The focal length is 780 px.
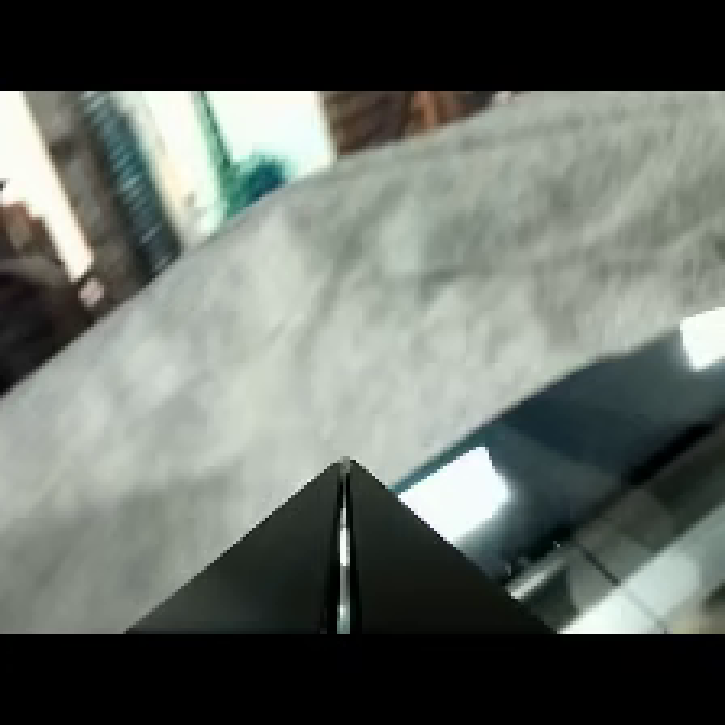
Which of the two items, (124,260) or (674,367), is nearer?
(124,260)

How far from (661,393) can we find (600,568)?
0.079 meters

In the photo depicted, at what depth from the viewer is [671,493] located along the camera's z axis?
1.110 ft

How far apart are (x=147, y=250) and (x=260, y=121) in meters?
0.047

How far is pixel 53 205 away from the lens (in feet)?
0.653

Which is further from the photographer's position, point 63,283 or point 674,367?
point 674,367

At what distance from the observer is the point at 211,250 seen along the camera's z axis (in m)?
0.219

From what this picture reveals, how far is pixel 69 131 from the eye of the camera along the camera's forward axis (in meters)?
0.194

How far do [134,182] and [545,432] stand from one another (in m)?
0.177

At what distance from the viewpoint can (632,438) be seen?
1.044 feet

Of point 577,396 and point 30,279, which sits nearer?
point 30,279

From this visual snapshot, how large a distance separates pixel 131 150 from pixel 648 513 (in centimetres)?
25.9

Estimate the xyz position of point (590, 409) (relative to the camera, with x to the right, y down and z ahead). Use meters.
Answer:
(0.098, 0.013, 0.303)

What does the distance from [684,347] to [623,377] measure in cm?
3.2

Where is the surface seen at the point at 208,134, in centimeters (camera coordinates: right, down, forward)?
(-3.5, -6.6, 21.2)

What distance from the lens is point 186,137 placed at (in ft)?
0.682

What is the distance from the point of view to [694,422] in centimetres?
33.1

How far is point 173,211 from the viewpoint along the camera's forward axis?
211 millimetres

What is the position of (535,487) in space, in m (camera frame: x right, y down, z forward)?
(0.077, 0.044, 0.302)

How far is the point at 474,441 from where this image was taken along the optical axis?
0.283 meters
